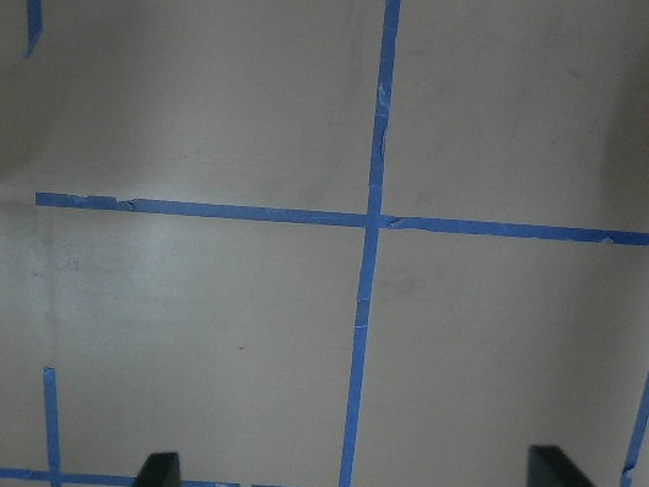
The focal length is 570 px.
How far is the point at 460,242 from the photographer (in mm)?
429

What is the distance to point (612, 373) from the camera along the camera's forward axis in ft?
1.50

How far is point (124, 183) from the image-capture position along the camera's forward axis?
0.41m

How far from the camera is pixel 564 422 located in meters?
0.47

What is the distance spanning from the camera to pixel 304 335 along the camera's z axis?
0.45m

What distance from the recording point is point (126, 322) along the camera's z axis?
1.440 feet

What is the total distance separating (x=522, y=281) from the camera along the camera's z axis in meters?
0.44

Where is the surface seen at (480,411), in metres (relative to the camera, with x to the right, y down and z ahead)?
(0.126, 0.136, 0.464)

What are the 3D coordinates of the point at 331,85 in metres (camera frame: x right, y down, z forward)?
(0.005, -0.110, 0.400)

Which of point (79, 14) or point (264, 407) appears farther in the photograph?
point (264, 407)

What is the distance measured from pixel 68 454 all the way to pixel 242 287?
21.0 cm

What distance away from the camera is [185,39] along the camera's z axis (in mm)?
390

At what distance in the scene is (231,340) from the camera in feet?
1.46

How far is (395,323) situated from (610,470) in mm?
228

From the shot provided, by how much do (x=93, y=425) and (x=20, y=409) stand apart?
0.199ft

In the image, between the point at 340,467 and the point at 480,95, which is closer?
the point at 480,95

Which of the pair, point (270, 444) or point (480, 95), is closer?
point (480, 95)

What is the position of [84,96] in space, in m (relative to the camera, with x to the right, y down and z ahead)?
(-0.168, -0.103, 0.397)

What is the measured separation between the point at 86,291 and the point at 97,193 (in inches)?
3.05

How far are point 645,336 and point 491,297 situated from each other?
128mm

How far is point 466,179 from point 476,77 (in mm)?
71
